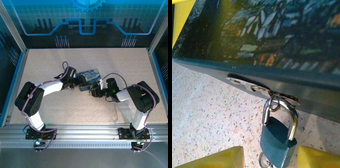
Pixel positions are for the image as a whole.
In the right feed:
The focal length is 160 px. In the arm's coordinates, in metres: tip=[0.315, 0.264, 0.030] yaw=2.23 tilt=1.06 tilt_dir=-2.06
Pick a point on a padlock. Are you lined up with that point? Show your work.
Padlock: at (277, 142)
Going straight down, the gripper lands at: (270, 153)
Error right in the image: about 0.008 m
Error up in the image: about 0.005 m
Image right, in the arm's axes = (cos(yaw), sin(yaw)) = (cos(2.23), sin(2.23)) = (-0.612, 0.790)
Image up, in the arm's axes = (-sin(yaw), cos(yaw)) = (-0.790, -0.612)
Move = error right * image right + error up * image up = 0.008 * (-0.612, 0.790) + 0.005 * (-0.790, -0.612) = (-0.009, 0.003) m
Goal = tip + move = (0.315, 0.264) + (-0.009, 0.003) = (0.306, 0.267) m
Distance to move = sqrt((-0.009)^2 + 0.003^2) = 0.009 m
Lined up (within 0.02 m)? 0.009 < 0.02, so yes
